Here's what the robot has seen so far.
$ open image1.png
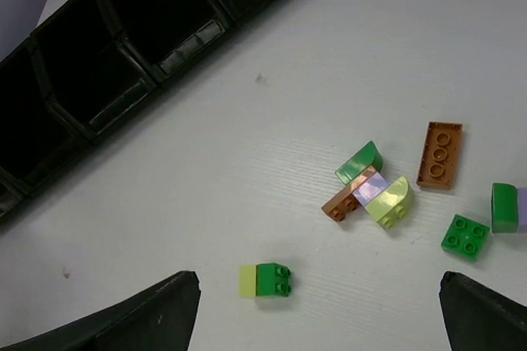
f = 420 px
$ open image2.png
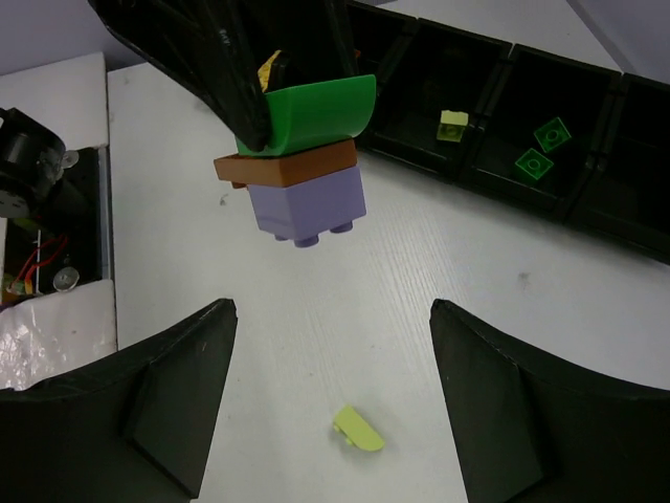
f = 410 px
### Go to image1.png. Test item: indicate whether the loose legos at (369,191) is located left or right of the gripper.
Right.

